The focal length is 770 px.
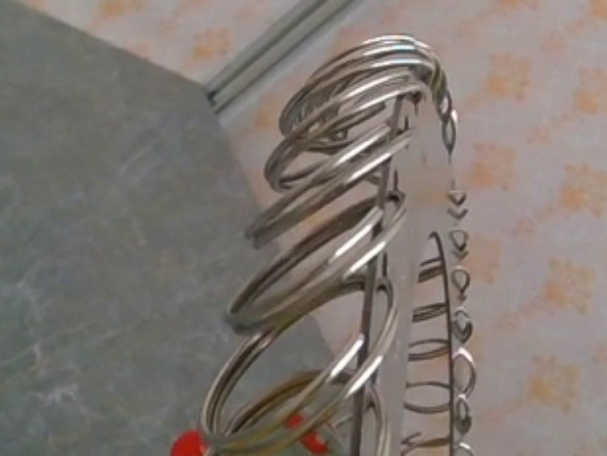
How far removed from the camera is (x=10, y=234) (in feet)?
1.651

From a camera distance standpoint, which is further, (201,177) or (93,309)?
(201,177)

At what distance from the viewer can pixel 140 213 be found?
0.639m

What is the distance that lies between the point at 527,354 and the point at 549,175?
176mm

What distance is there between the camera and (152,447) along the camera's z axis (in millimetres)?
492

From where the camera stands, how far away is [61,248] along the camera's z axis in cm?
53.4

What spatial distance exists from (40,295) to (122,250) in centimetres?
10.5

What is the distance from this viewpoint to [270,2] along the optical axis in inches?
34.21

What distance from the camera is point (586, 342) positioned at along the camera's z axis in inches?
28.14

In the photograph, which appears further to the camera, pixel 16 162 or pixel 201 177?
pixel 201 177

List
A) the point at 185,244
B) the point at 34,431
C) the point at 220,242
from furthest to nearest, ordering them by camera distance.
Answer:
the point at 220,242
the point at 185,244
the point at 34,431

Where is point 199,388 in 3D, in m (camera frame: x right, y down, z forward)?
(-0.075, 0.117, 0.564)

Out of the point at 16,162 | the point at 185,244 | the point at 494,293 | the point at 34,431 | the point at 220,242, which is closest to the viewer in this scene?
the point at 34,431

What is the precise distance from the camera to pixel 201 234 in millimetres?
697

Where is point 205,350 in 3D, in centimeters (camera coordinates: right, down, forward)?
(-7.5, 9.5, 59.8)

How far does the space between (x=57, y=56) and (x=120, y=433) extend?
359 mm

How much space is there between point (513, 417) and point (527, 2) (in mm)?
417

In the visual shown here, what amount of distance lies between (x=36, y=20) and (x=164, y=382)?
0.352 m

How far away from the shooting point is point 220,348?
0.620 metres

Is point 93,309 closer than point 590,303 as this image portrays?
Yes

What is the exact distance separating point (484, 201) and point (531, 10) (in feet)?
0.656

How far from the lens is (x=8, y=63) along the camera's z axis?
24.13 inches

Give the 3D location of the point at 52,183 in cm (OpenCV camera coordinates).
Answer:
(-18.2, -3.2, 56.8)
